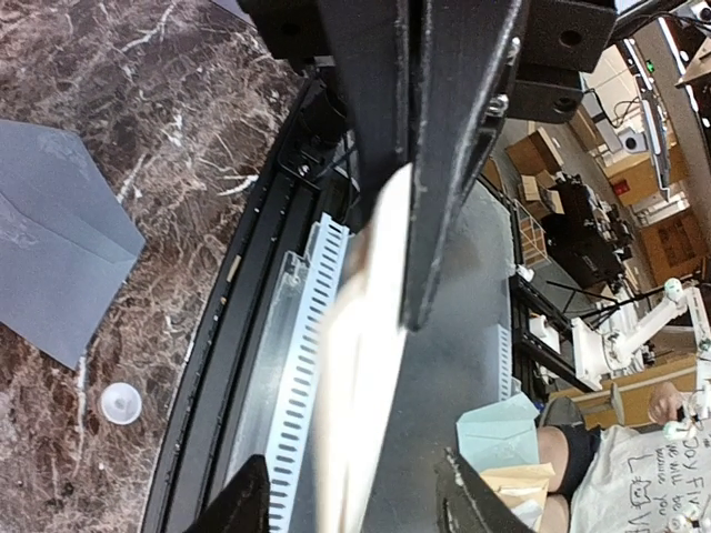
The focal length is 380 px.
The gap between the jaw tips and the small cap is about 15.4cm.
